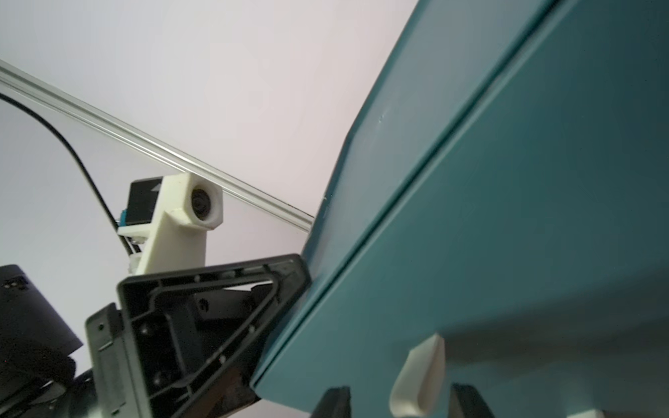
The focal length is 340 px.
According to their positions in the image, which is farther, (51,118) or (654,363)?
(51,118)

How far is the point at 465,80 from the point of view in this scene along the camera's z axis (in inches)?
2.38

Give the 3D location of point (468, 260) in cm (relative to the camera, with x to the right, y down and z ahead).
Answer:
(3.3, 1.2, 7.8)

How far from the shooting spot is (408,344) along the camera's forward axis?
10.9cm

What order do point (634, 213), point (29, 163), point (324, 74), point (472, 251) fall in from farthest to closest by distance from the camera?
point (29, 163), point (324, 74), point (472, 251), point (634, 213)

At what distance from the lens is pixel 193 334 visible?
16.8 cm

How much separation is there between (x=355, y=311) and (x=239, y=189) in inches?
28.36

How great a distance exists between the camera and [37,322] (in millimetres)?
212

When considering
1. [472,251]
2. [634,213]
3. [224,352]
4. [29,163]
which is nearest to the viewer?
[634,213]

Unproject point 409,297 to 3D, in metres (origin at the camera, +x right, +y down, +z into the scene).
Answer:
(0.022, 0.024, 0.093)

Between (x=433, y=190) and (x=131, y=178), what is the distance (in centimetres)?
79.2

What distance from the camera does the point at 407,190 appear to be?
7.1 centimetres

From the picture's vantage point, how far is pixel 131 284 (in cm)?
16.0

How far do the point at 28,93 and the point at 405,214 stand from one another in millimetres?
882

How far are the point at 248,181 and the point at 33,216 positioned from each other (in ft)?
1.18

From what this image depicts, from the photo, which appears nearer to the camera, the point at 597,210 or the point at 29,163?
the point at 597,210

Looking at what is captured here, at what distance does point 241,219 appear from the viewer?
801 millimetres

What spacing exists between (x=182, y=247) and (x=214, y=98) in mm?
423

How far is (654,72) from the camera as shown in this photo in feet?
0.14

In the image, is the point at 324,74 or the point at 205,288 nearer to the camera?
the point at 205,288

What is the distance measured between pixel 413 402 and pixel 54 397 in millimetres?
220

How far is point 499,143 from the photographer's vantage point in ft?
0.18

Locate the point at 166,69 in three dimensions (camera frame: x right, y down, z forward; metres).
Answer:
(-0.262, -0.206, 0.578)
